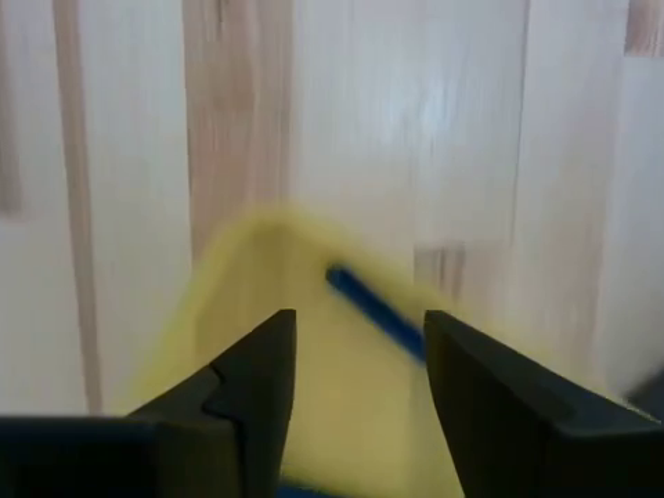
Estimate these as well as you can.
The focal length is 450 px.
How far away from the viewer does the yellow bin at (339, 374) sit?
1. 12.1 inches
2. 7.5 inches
2.
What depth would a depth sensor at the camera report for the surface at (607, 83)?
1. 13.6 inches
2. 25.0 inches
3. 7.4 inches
3.
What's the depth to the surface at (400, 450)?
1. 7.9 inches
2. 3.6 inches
1.
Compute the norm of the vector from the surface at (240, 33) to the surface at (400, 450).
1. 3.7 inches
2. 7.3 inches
2.
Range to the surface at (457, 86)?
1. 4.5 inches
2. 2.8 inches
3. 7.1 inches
3.
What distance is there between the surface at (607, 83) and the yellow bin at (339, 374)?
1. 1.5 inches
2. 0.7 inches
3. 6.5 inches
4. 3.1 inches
3.
